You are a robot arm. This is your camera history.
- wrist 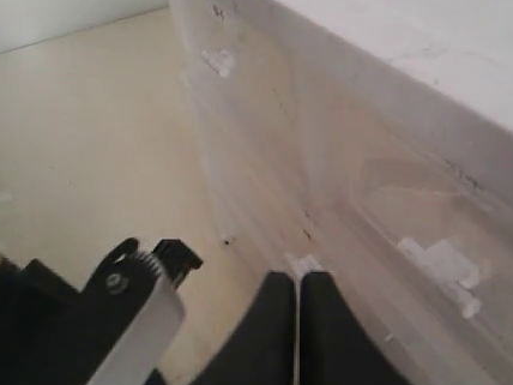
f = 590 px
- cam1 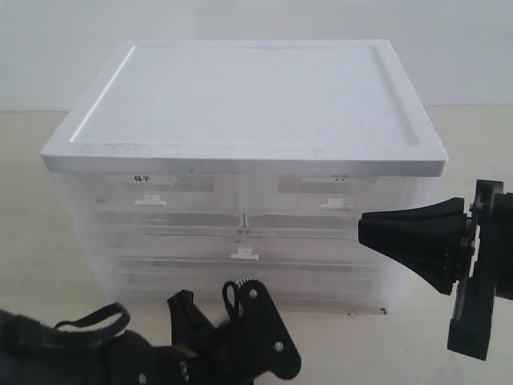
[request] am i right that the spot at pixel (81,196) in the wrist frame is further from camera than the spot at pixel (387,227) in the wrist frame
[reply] Yep.
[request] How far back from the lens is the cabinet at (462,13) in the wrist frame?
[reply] 17.1 cm.
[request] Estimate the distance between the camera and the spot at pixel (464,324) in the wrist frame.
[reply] 15.6 cm.
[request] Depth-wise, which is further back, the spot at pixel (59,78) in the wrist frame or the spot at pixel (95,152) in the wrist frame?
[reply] The spot at pixel (59,78) in the wrist frame.
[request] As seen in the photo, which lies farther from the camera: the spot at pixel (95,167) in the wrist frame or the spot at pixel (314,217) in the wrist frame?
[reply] The spot at pixel (95,167) in the wrist frame.
